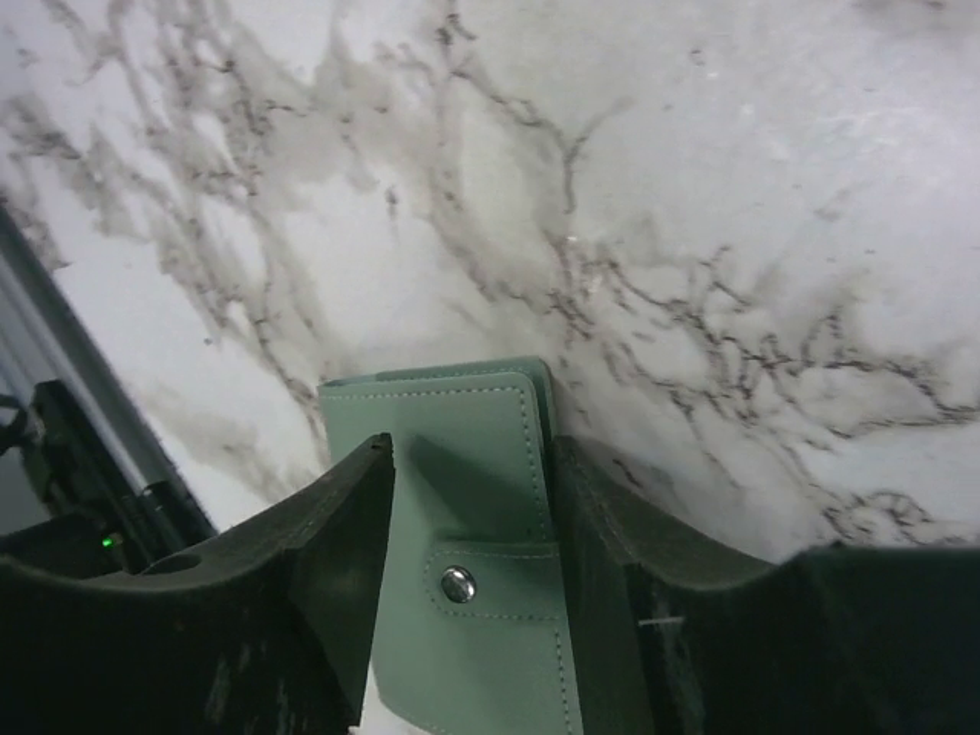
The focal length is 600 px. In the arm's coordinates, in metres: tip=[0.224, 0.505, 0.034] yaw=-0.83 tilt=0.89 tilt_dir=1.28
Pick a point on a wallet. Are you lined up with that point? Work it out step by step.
Wallet: pixel (470, 654)
Spot straight below the gripper: (474, 449)
Gap right in the image: about -0.004 m
Gap up in the image: about -0.058 m
Image right, in the arm's axes = (cos(yaw), sin(yaw)) = (cos(-0.83), sin(-0.83)) = (0.675, -0.738)
Image up, in the arm's axes = (-sin(yaw), cos(yaw)) = (0.738, 0.675)
Move = gap right * image right + gap up * image up = -0.004 * (0.675, -0.738) + (-0.058) * (0.738, 0.675) = (-0.046, -0.036) m
Goal = tip + move = (0.224, 0.505) + (-0.046, -0.036) = (0.178, 0.469) m
Distance to move = sqrt((-0.046)^2 + (-0.036)^2) = 0.058 m
Lined up (within 0.02 m)? 0.058 >= 0.02, so no
